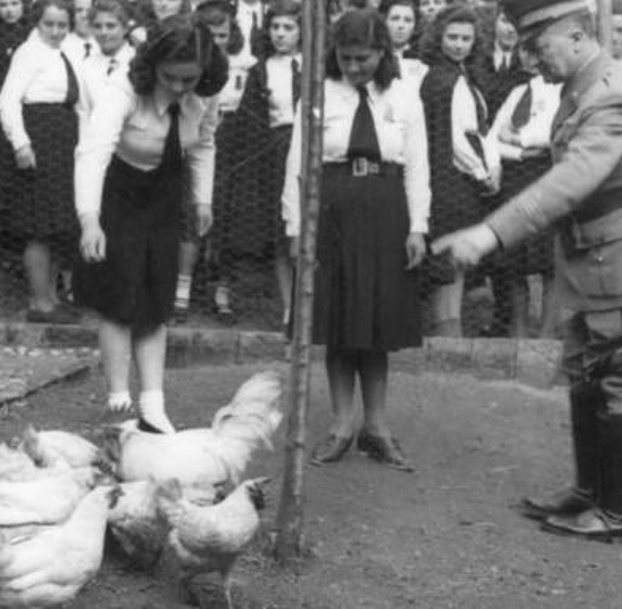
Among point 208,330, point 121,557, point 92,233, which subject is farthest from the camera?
point 208,330

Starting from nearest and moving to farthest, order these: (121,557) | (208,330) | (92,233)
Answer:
(121,557)
(92,233)
(208,330)

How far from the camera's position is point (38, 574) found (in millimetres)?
3953

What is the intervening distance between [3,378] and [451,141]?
264 cm

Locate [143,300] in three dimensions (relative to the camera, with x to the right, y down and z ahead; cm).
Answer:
(-67, -2, 609)

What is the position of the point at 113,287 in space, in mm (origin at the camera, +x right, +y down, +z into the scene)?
(-793, -67, 6065)

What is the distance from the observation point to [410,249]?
609cm

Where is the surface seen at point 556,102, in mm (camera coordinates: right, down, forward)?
(1307, -1080, 8120)

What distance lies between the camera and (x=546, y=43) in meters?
5.27

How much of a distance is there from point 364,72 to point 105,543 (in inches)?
84.7

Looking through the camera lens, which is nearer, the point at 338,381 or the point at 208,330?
the point at 338,381

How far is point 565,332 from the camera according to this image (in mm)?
5527

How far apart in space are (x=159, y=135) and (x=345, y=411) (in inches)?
52.6

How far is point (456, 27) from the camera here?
7.97 metres

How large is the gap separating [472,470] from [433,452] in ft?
0.86

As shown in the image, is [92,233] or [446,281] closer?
[92,233]

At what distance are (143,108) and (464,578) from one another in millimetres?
2170

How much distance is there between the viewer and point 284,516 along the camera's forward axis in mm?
4841

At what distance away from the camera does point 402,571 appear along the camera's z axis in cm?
497

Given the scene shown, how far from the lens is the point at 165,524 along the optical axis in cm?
453

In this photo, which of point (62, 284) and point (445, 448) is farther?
point (62, 284)

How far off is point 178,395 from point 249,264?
142 centimetres

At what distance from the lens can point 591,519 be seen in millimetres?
5491
